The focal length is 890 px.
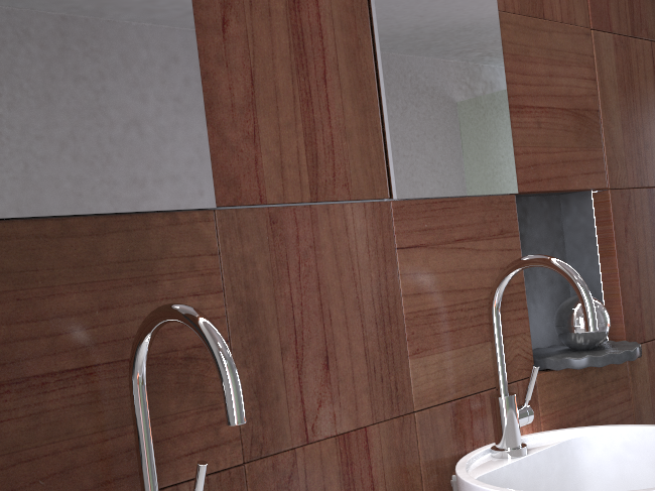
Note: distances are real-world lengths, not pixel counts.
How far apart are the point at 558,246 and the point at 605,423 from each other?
37 centimetres

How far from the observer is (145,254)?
1041mm

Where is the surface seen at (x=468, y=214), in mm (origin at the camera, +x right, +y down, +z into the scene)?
(229, -51, 1445)

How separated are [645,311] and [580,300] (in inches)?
24.4

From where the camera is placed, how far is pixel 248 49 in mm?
1170

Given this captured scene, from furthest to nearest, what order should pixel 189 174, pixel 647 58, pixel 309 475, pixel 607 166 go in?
pixel 647 58, pixel 607 166, pixel 309 475, pixel 189 174

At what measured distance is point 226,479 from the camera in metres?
1.09

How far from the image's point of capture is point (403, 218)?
1.34 m

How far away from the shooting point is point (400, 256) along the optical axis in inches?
52.3

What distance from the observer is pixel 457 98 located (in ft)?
4.74

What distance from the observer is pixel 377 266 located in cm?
129

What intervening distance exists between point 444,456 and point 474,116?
55 centimetres

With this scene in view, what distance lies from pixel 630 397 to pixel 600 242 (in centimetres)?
32

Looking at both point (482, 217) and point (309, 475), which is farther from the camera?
point (482, 217)

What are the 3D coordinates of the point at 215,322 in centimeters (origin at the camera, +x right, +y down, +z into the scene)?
(-14, 9, 110)

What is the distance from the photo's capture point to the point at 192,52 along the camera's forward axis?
1.11 metres

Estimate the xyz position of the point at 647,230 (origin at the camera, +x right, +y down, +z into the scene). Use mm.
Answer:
(670, -32, 1842)

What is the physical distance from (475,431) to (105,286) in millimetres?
677

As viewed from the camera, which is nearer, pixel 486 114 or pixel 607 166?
pixel 486 114

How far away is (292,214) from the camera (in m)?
1.20

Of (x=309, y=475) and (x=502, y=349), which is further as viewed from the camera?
(x=502, y=349)

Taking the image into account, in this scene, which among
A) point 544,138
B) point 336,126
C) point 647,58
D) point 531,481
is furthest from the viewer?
point 647,58

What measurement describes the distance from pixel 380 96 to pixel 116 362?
57cm
